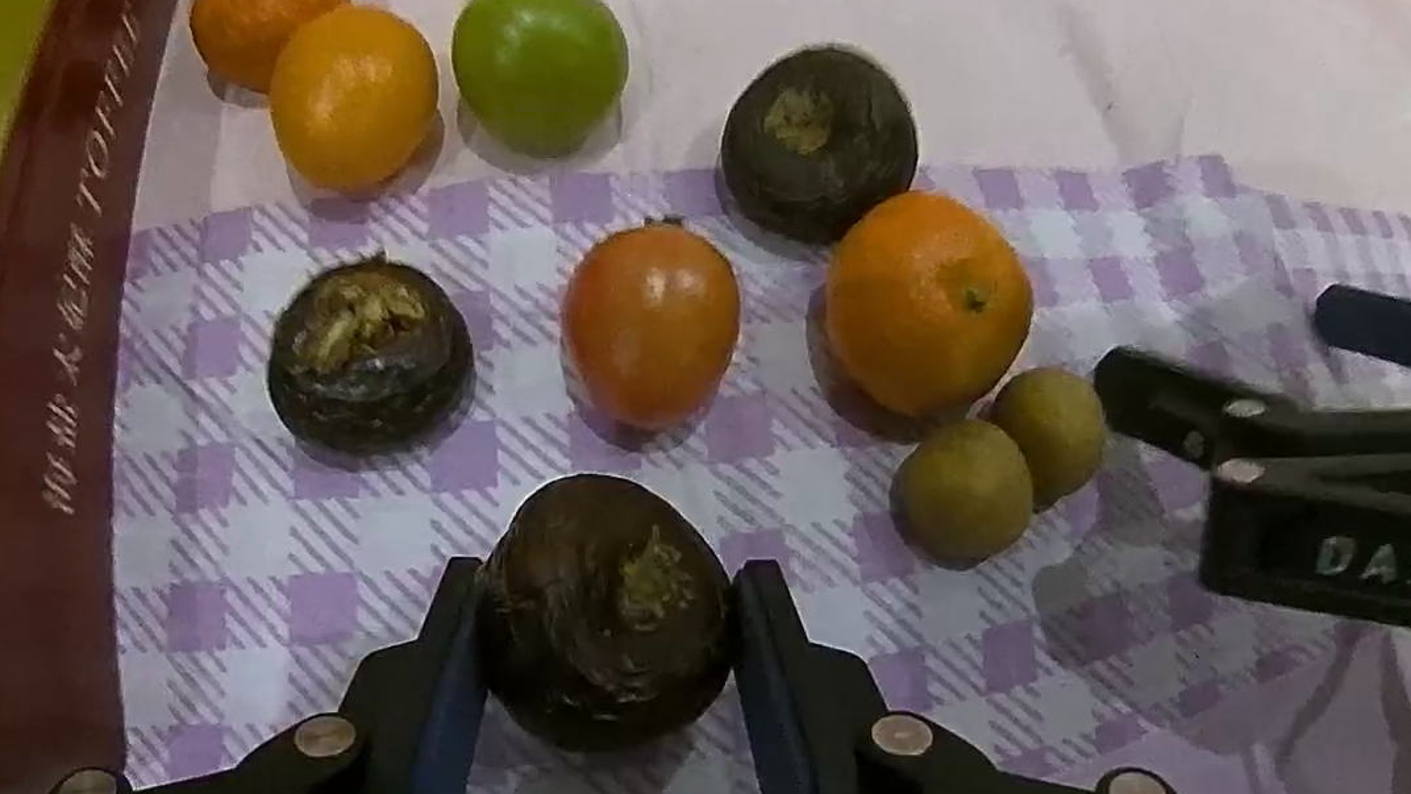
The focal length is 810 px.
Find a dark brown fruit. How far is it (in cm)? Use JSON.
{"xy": [608, 610], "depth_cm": 10.4}
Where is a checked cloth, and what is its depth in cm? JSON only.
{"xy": [1214, 258], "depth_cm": 16.8}
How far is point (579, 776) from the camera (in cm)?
12.3
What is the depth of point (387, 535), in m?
0.136
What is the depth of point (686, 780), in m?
0.124
